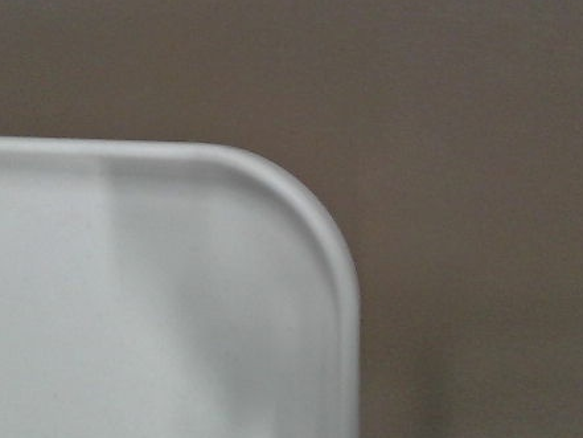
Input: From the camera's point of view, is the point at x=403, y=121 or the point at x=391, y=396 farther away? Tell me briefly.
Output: I'd go with the point at x=391, y=396.
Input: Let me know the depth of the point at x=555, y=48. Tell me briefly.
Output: Depth: 7.4 inches.
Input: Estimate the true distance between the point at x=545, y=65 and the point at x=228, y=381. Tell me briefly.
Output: Around 5.7 inches, point to point.
